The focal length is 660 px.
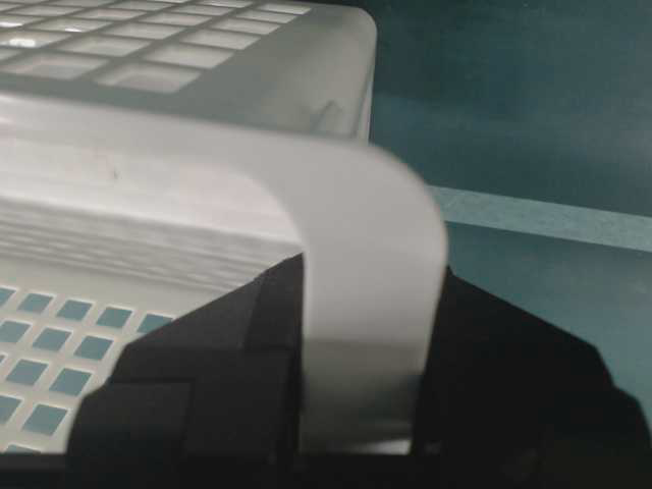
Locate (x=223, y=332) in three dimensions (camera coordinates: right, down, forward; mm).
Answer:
(-14, 11, 97)

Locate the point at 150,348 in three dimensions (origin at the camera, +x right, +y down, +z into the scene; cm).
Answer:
(-2.3, 1.3, 9.0)

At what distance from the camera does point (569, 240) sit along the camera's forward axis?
0.669 ft

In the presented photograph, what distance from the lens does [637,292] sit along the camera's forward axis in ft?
0.69

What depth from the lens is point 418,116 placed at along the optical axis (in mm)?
193

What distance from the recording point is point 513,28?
0.17 m

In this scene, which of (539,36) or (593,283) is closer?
(539,36)

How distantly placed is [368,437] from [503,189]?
0.12 meters

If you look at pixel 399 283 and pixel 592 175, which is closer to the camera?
pixel 399 283

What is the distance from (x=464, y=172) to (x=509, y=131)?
1.8 centimetres

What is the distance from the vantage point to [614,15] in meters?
0.17

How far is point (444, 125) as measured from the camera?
0.19 metres

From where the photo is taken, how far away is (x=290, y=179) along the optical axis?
0.09 meters

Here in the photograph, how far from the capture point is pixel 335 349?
9.8cm

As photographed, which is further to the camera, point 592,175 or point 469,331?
point 592,175

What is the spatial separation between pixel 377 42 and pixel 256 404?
132 millimetres

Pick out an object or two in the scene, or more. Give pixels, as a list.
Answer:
- white rim band (368, 307)
